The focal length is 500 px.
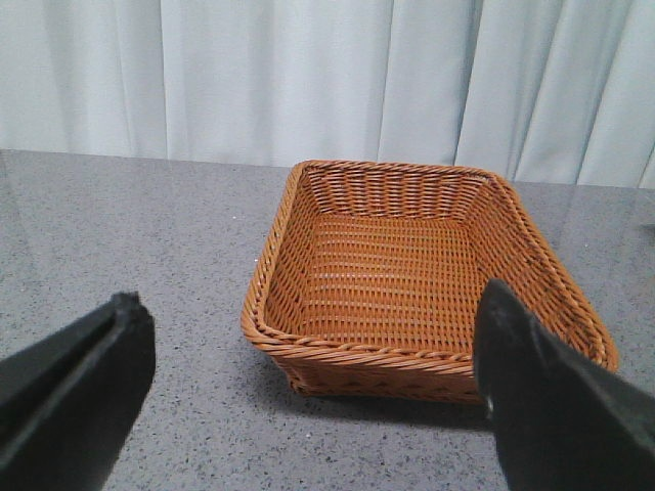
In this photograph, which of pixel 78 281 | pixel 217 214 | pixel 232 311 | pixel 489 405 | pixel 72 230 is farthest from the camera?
pixel 217 214

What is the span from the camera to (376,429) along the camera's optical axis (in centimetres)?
33.4

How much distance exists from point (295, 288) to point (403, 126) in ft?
1.256

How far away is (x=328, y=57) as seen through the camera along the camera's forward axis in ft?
2.246

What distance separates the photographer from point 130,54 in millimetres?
685

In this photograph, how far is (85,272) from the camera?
481mm

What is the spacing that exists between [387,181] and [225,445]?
360 millimetres

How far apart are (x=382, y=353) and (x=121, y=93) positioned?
1.922 ft

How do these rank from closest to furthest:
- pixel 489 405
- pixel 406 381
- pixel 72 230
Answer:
pixel 489 405 → pixel 406 381 → pixel 72 230

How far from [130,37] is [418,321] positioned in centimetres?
53.7

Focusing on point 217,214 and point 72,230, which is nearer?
point 72,230

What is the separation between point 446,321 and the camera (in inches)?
16.69

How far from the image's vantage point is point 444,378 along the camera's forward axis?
31.3 cm

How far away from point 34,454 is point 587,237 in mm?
644

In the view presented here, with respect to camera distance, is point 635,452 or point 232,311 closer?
point 635,452

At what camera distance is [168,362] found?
37.9cm

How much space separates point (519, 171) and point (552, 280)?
0.396 metres

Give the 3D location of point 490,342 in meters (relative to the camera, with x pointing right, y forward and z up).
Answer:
(0.031, 0.096, -0.023)

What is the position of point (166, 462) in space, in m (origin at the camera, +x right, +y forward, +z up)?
(-0.097, 0.303, -0.144)

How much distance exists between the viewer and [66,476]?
0.074 m

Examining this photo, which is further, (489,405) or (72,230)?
(72,230)

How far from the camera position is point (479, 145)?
28.76 inches

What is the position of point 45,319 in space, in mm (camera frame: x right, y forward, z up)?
(-233, 417, -80)
